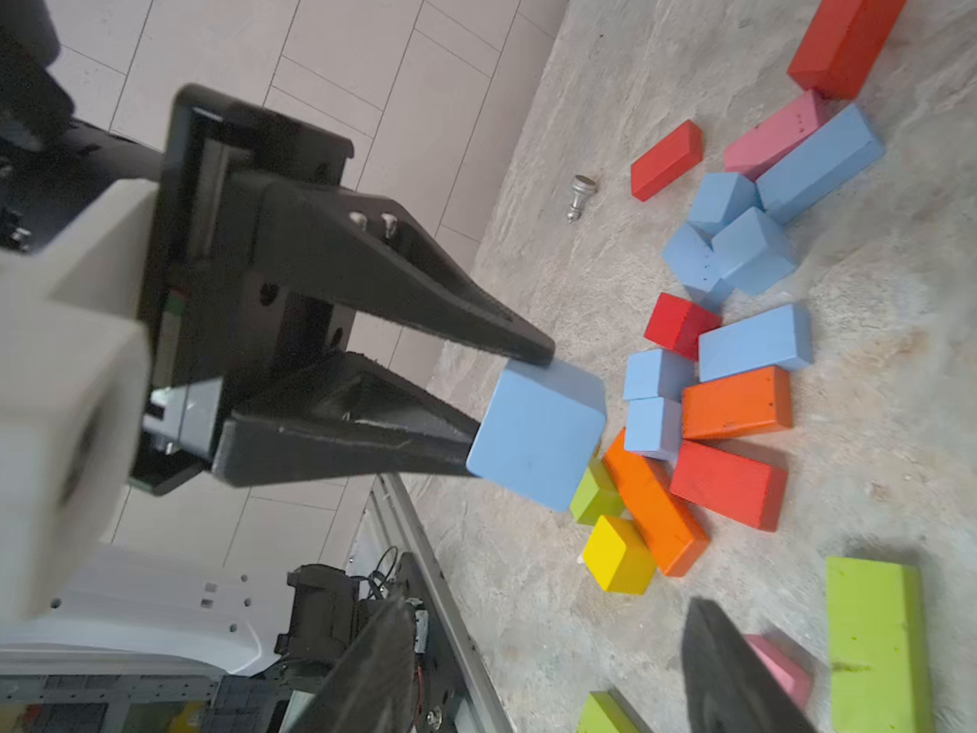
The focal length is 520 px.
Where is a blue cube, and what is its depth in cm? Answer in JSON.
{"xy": [750, 247], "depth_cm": 28.7}
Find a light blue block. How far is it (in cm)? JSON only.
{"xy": [541, 429], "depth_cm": 13.7}
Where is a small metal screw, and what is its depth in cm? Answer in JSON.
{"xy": [582, 187], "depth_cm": 49.3}
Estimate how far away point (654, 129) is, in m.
0.46
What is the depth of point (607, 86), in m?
0.55
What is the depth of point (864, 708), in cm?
19.5
